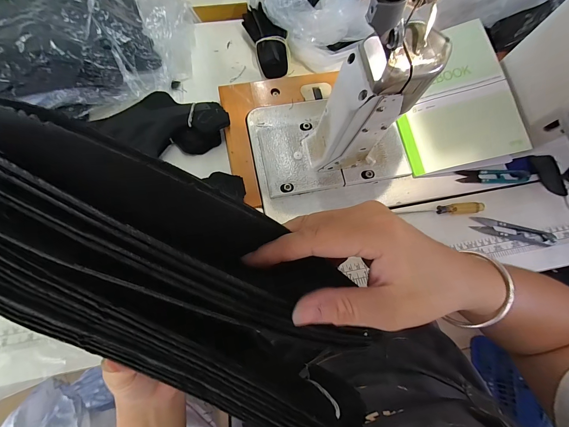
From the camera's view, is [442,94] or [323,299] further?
[442,94]

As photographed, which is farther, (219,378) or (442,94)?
(442,94)

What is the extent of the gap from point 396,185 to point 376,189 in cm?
2.9

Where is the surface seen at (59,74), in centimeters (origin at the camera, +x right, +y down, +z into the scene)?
(-28.9, -17.8, 34.9)

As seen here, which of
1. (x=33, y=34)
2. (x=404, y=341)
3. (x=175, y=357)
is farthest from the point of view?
(x=404, y=341)

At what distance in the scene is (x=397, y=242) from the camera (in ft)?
0.475

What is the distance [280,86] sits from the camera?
0.414 metres

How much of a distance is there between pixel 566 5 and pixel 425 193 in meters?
0.241

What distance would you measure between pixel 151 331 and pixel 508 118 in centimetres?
46.7

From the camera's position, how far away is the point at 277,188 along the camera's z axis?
359 millimetres

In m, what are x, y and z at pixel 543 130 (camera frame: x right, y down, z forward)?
(0.330, -0.105, 0.356)

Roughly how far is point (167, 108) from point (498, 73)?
452 mm

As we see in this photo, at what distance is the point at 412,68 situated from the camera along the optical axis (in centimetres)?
21.6

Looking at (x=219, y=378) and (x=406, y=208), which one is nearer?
(x=219, y=378)

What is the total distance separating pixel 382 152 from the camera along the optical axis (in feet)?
1.252

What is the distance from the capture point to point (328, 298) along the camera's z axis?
143 mm

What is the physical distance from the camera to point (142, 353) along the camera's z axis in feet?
0.426

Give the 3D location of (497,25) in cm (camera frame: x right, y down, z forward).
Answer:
(34.5, -30.4, 45.4)

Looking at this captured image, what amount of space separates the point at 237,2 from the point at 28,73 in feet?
1.201

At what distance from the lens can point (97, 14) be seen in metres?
0.366

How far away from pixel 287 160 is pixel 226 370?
276mm

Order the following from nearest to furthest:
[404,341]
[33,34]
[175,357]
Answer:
[175,357]
[33,34]
[404,341]

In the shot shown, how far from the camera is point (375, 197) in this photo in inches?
14.61
